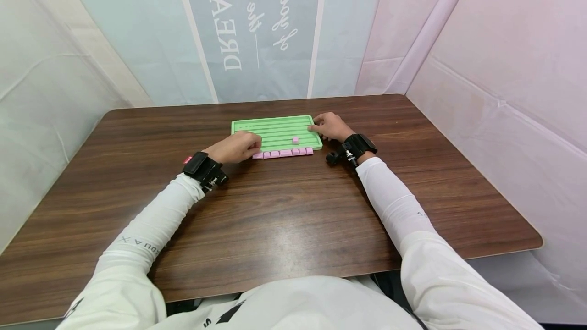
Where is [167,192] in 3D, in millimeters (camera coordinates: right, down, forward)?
(-214, 54, 370)

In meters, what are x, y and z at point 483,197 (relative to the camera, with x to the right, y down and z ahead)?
(0.423, 0.080, 0.463)

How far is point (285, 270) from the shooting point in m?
0.36

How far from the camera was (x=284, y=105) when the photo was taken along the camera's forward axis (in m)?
0.70

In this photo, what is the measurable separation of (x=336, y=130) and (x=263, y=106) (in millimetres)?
289

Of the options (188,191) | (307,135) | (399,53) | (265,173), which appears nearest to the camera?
(188,191)

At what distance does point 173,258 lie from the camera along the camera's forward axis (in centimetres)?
37.1

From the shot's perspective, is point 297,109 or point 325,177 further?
point 297,109

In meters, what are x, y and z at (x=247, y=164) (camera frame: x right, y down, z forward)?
(-0.106, 0.000, 0.525)

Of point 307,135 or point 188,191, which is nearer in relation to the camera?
point 188,191

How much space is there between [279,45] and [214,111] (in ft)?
0.95

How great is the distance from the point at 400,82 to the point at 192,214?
780 mm

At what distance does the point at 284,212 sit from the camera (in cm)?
43.8

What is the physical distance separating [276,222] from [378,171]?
0.776 feet

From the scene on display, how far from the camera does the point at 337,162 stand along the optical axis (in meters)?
0.52

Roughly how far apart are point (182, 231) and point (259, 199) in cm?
16.2

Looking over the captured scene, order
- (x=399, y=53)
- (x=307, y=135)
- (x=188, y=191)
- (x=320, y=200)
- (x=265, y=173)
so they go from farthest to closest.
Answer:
1. (x=399, y=53)
2. (x=307, y=135)
3. (x=265, y=173)
4. (x=320, y=200)
5. (x=188, y=191)

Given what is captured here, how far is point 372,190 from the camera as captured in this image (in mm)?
431

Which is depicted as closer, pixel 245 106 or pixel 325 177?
pixel 325 177

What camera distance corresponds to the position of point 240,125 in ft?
2.00

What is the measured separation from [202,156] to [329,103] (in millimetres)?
498

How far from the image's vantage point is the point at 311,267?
367 mm

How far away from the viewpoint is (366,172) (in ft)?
1.46
